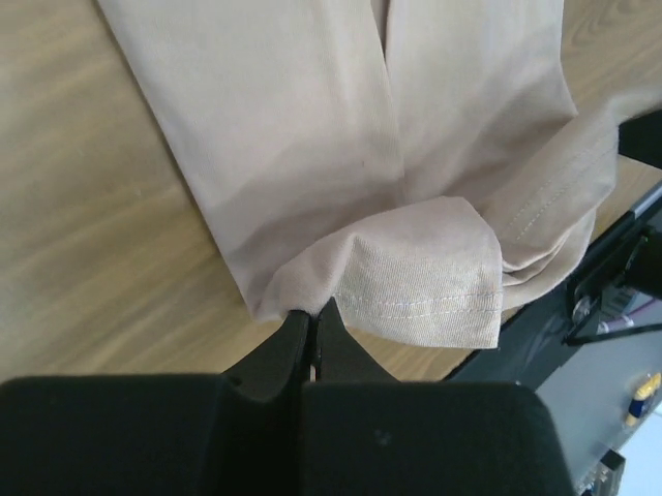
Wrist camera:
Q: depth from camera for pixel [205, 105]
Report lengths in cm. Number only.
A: 14.8
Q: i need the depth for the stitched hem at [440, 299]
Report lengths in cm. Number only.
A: 14.7
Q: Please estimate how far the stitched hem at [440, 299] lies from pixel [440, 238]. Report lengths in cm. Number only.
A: 2.2
